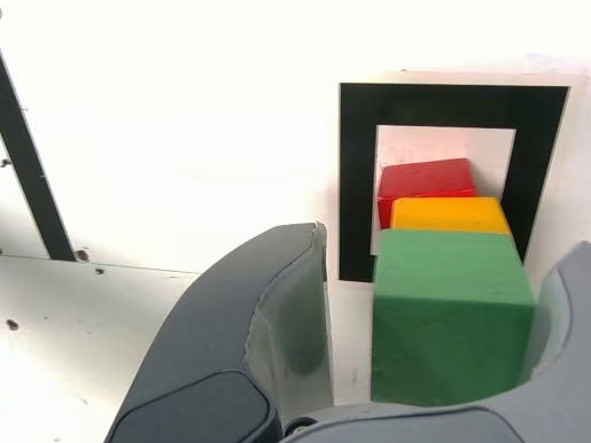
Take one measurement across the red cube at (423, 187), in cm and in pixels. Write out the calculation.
Actual size ≈ 4.2 cm
Edge pixels: (378, 199), (471, 175)
Size in pixels = √((471 - 378)² + (199 - 175)²) = 96 px
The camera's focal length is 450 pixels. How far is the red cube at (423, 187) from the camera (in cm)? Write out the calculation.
Depth = focal length × actual size / size in pixels = 450 × 4.2 / 96 = 19.7 cm
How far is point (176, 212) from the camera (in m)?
0.253
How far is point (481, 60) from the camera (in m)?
0.187
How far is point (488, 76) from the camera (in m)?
0.189
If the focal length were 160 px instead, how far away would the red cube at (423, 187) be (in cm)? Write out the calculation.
Depth = focal length × actual size / size in pixels = 160 × 4.2 / 96 = 7.0 cm
